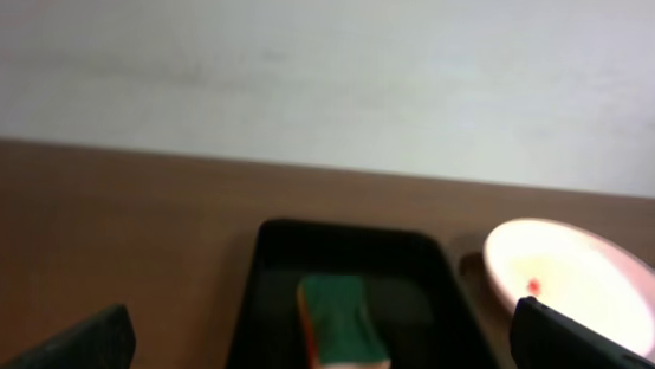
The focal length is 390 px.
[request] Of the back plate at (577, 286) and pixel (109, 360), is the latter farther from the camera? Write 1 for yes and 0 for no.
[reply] 0
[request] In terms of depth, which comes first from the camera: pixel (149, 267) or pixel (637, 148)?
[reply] Pixel (149, 267)
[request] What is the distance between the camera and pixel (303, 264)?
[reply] 40.3 cm
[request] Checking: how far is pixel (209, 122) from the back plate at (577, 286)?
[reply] 54.5 cm
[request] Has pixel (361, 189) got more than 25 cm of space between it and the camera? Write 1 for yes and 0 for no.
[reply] 1
